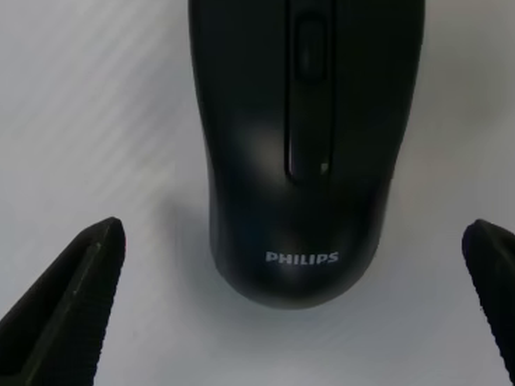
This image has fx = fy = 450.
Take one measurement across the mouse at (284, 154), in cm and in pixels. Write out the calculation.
Actual span: about 5.2 cm
Endpoints: (206, 154), (396, 154)
Apparent span = 396 - 206 = 190 px
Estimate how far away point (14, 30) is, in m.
0.131
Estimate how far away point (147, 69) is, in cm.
13.7
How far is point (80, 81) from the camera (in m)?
0.138
